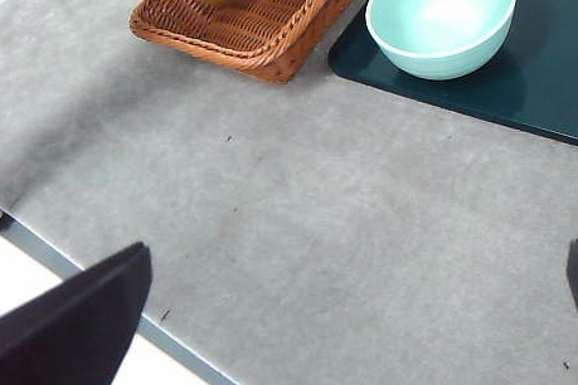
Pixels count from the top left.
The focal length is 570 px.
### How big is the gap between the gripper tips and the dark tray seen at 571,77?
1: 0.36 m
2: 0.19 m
1

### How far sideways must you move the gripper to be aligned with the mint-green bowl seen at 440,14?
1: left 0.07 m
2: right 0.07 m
2

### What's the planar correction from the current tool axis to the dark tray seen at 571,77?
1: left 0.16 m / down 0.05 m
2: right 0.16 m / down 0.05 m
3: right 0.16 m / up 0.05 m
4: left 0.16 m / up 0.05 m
2

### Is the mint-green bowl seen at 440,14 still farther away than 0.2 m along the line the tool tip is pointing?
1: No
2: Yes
2

